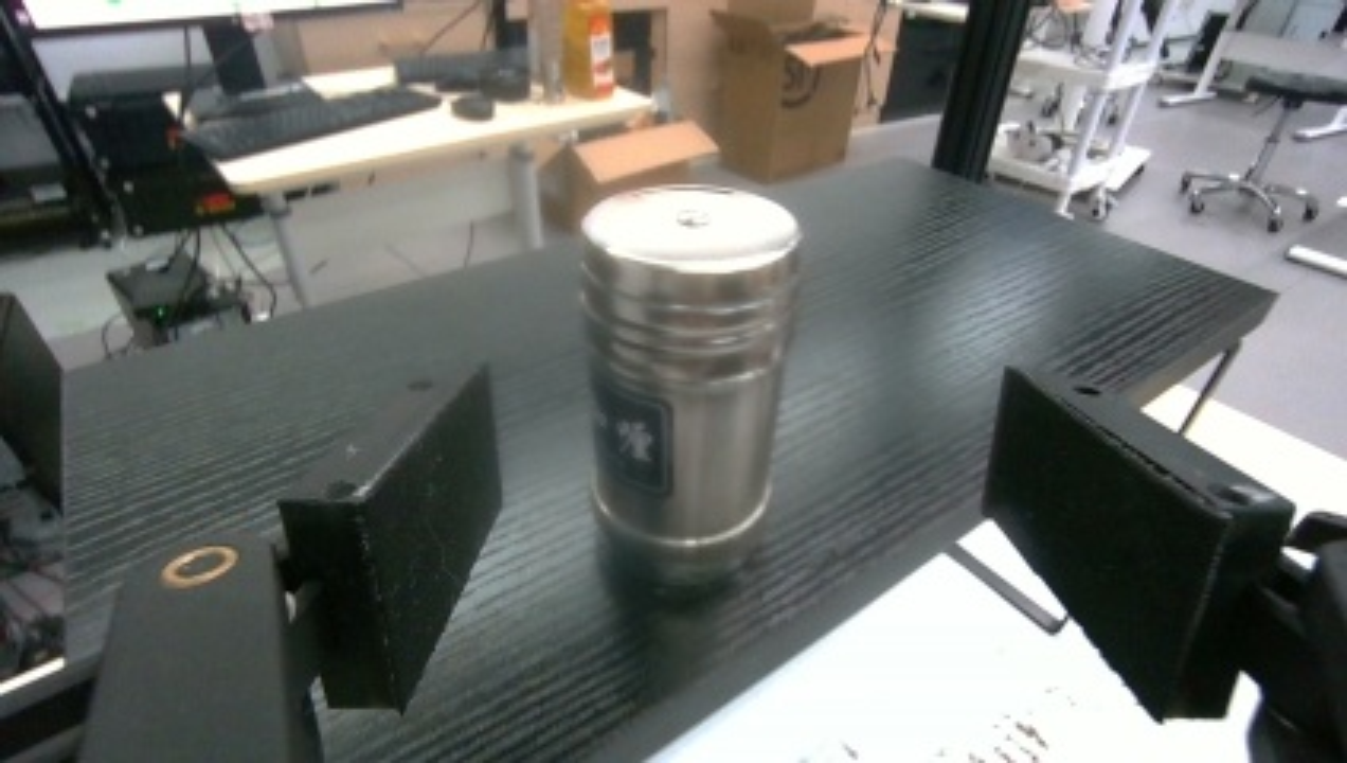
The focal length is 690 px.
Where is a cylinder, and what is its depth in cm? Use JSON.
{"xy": [690, 278], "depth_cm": 11.3}
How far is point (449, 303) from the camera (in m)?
0.256
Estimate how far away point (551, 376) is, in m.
0.221
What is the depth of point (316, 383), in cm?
21.4
